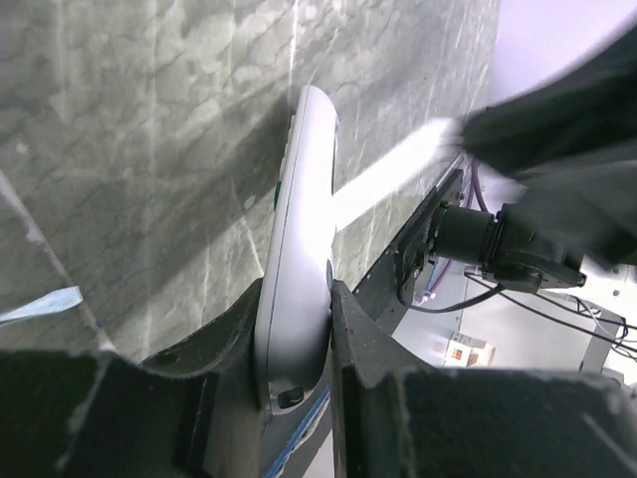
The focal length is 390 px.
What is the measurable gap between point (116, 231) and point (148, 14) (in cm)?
7.2

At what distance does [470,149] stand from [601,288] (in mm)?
296

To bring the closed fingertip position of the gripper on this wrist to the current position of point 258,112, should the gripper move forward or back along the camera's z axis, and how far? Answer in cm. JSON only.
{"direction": "forward", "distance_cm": 2.8}

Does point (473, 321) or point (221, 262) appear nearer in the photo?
point (221, 262)

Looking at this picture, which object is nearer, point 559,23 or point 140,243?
point 140,243

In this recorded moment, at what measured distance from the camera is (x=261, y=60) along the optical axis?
171 mm

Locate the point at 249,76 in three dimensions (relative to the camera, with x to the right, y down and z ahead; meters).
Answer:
(-0.029, -0.071, 0.167)

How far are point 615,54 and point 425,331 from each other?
0.496 metres

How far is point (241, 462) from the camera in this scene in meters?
0.085

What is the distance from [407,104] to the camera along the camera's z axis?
0.322 metres

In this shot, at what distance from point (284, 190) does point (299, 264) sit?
31mm

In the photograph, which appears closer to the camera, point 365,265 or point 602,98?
point 602,98

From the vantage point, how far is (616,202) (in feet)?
0.489

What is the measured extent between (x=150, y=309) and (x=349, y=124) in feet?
0.542

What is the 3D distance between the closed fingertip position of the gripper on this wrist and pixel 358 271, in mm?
179

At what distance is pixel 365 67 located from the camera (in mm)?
249

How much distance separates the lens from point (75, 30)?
108 mm

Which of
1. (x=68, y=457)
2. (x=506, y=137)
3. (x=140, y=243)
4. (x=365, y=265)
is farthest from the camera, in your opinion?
(x=365, y=265)

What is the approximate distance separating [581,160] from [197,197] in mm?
145

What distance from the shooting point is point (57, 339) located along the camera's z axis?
0.412 ft

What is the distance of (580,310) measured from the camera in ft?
2.436

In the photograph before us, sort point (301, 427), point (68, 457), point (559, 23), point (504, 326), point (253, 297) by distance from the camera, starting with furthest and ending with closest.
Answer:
point (504, 326)
point (559, 23)
point (301, 427)
point (253, 297)
point (68, 457)

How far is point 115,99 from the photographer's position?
12.2 centimetres

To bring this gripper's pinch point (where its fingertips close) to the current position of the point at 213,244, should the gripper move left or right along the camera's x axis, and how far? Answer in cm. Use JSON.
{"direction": "left", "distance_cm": 4.1}

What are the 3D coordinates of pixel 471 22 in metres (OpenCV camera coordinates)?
(0.166, -0.236, 0.416)

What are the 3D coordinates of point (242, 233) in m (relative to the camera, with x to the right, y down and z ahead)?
(-0.036, -0.004, 0.190)

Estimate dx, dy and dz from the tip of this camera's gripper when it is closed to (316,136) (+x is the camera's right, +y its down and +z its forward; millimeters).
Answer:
(5, -59, 6)
